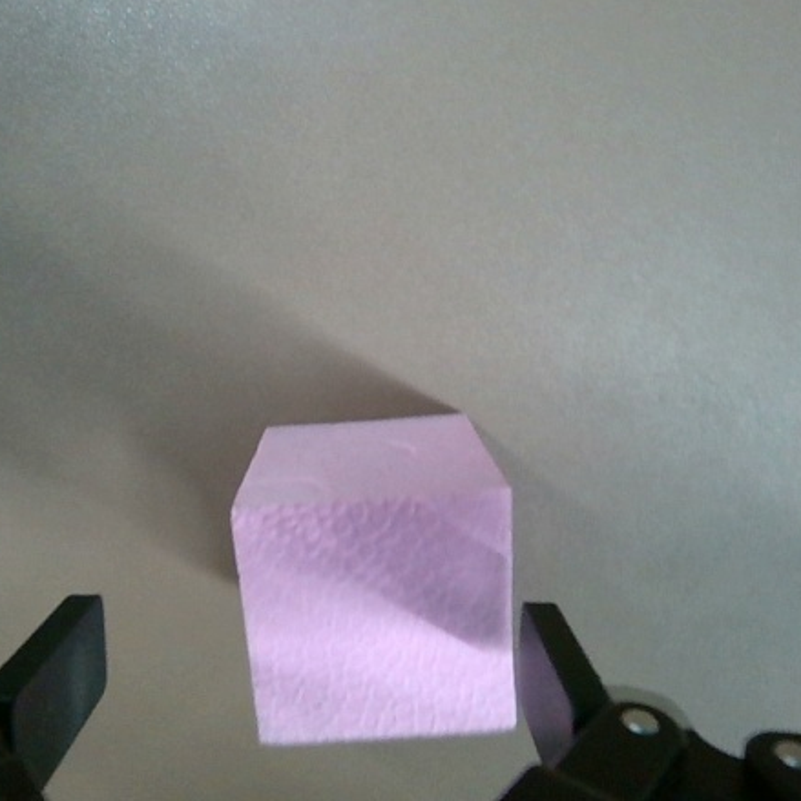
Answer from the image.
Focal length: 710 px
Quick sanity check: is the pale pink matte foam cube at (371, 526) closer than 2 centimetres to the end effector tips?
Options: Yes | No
No
